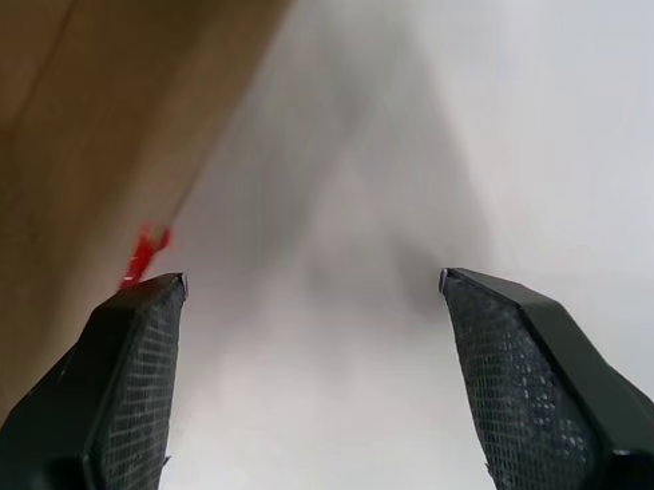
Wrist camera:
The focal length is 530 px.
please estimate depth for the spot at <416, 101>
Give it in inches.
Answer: 4.5
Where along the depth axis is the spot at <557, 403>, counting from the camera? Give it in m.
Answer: 0.066
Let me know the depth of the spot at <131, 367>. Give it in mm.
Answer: 66
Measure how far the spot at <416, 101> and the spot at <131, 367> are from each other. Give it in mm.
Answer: 81
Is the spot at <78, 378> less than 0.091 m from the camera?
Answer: yes
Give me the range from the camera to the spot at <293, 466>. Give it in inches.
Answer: 5.0
